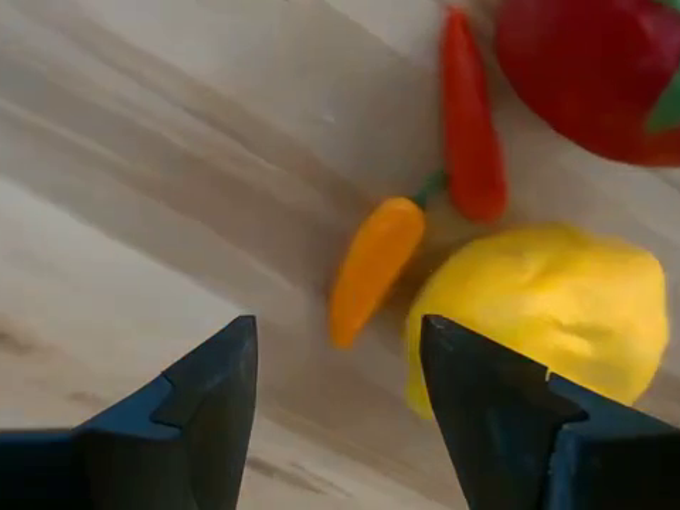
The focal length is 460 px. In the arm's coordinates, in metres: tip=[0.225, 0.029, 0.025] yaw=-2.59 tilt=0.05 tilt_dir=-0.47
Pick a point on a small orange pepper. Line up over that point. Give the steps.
Small orange pepper: at (370, 267)
Going straight down, the gripper lands at: (342, 288)
Offset right in the picture ≈ 0.008 m
Offset up in the picture ≈ 0.007 m
Picture right, in the arm's axes = (cos(yaw), sin(yaw)) = (cos(-2.59), sin(-2.59)) = (-0.852, -0.524)
Picture up, in the arm's axes = (-sin(yaw), cos(yaw)) = (0.524, -0.852)
Move = offset right × picture right + offset up × picture up = 0.008 × (-0.852, -0.524) + 0.007 × (0.524, -0.852) = (-0.003, -0.010) m
Goal = tip + move = (0.225, 0.029) + (-0.003, -0.010) = (0.222, 0.019) m
Distance to move = √((-0.003)² + (-0.010)²) = 0.010 m
Lined up before moving (within 0.02 m)? 0.010 < 0.02, so yes
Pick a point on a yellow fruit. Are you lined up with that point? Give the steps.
Yellow fruit: at (558, 315)
Going straight down, the gripper lands at: (342, 288)
Offset right in the picture ≈ 0.051 m
Offset up in the picture ≈ 0.004 m
Picture right, in the arm's axes = (cos(yaw), sin(yaw)) = (cos(-2.59), sin(-2.59)) = (-0.852, -0.524)
Picture up, in the arm's axes = (-sin(yaw), cos(yaw)) = (0.524, -0.852)
Move = offset right × picture right + offset up × picture up = 0.051 × (-0.852, -0.524) + 0.004 × (0.524, -0.852) = (-0.041, -0.030) m
Goal = tip + move = (0.225, 0.029) + (-0.041, -0.030) = (0.184, -0.001) m
Distance to move = √((-0.041)² + (-0.030)²) = 0.051 m
Lined up (within 0.02 m)? 0.051 ≥ 0.02, so no
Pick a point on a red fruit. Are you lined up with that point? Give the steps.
Red fruit: at (615, 64)
Going straight down, the gripper lands at: (342, 288)
Offset right in the picture ≈ 0.045 m
Offset up in the picture ≈ 0.058 m
Picture right, in the arm's axes = (cos(yaw), sin(yaw)) = (cos(-2.59), sin(-2.59)) = (-0.852, -0.524)
Picture up, in the arm's axes = (-sin(yaw), cos(yaw)) = (0.524, -0.852)
Move = offset right × picture right + offset up × picture up = 0.045 × (-0.852, -0.524) + 0.058 × (0.524, -0.852) = (-0.008, -0.073) m
Goal = tip + move = (0.225, 0.029) + (-0.008, -0.073) = (0.217, -0.044) m
Distance to move = √((-0.008)² + (-0.073)²) = 0.073 m
Lined up (within 0.02 m)? 0.073 ≥ 0.02, so no
